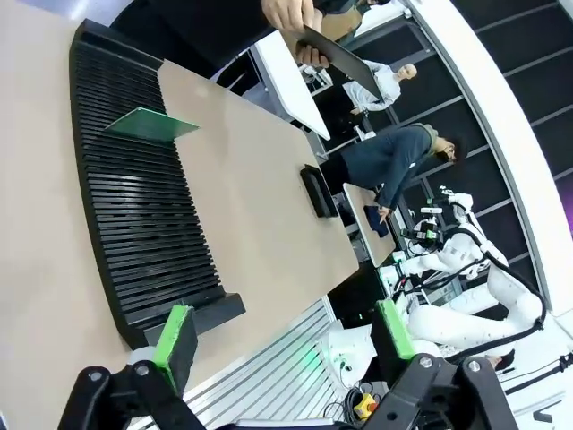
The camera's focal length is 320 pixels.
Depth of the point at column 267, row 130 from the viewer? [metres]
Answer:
Roughly 0.934 m.
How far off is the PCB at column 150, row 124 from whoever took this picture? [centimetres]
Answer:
40.3 cm or so.
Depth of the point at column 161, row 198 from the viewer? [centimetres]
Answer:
Looks like 42.0 cm.
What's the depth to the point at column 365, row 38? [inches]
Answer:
180.1 in or so.
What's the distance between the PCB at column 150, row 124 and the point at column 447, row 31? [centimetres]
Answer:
They're about 513.5 cm apart.
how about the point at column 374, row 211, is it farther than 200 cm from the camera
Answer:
Yes.
